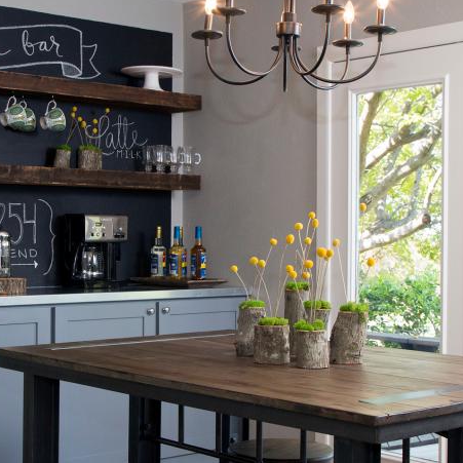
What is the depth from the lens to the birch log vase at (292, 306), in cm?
300.4
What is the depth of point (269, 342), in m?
2.869
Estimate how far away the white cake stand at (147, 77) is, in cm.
532.0
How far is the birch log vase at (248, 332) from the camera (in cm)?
306.1
